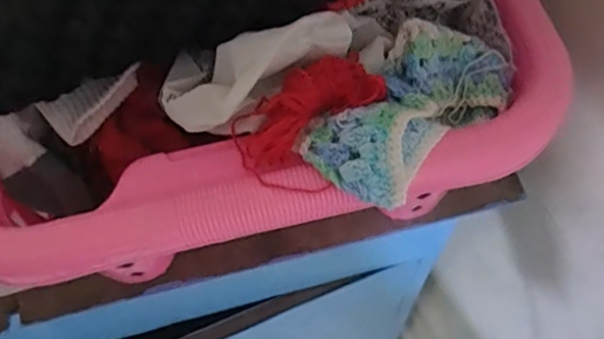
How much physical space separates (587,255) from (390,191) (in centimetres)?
31.1

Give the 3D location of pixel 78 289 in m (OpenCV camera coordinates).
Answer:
(-0.196, 0.105, 0.500)

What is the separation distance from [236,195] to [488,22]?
8.43 inches

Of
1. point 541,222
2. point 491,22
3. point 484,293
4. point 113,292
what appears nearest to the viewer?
point 491,22

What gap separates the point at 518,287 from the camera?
690mm

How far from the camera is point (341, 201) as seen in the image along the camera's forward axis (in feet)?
1.054

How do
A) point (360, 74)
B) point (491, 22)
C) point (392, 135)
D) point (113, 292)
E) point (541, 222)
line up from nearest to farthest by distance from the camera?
point (392, 135) < point (360, 74) < point (491, 22) < point (113, 292) < point (541, 222)

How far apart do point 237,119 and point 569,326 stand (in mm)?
439

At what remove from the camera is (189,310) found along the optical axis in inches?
28.35

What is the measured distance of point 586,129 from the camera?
1.456ft

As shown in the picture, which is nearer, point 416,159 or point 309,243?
point 416,159

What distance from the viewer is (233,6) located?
31.0 cm

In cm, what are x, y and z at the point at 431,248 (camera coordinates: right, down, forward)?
(17.1, 10.5, 75.8)

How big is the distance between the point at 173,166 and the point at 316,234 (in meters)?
0.214

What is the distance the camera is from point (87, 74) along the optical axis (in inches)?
12.97

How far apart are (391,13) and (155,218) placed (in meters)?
0.203

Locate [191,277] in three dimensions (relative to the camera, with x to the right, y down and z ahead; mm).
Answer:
(-99, 96, 509)

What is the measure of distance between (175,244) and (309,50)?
0.132m

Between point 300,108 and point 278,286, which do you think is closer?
point 300,108

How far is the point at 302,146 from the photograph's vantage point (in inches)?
12.53

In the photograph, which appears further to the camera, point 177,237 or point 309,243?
point 309,243

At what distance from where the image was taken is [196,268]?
0.509 meters

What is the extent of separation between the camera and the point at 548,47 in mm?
345
